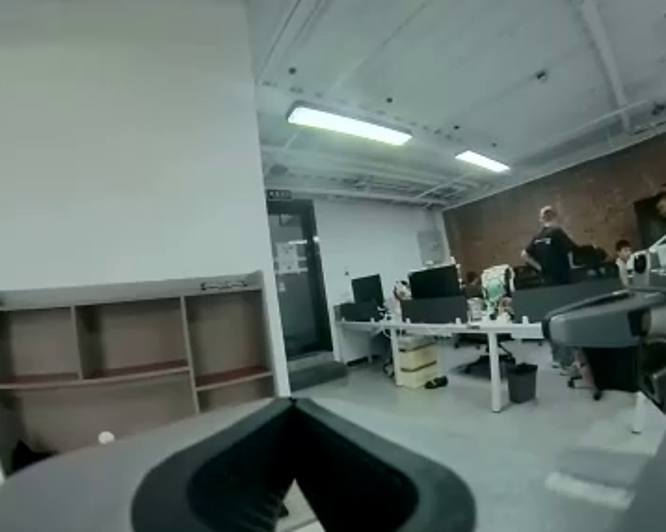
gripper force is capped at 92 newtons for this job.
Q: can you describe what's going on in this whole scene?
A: it's an office with white desks, dark monitors and a brick wall at the back, where someone in dark clothes is standing near other people. on the left there's a wooden shelving unit against a plain white wall. black gripper fingers show at the bottom, and long lights hang from the ceiling.
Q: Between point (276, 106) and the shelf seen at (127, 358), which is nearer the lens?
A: the shelf seen at (127, 358)
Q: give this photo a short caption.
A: a gripper's view of an open office with a brick wall and bright ceiling lights.
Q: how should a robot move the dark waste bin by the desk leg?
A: grip it by the rim and keep it upright so nothing spills out.
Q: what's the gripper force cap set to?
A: 92 newtons
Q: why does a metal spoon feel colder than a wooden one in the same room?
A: metal conducts heat away from your hand faster than wood does.
